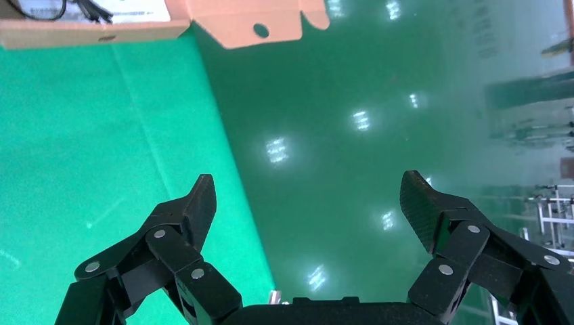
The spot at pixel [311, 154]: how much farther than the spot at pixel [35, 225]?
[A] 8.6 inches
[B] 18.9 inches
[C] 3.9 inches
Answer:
A
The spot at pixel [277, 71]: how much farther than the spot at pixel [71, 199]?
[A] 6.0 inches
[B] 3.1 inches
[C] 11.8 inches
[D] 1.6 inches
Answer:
A
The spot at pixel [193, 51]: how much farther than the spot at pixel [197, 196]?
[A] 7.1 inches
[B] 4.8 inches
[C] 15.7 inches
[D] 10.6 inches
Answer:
D
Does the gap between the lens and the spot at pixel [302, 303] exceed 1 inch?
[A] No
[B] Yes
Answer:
B
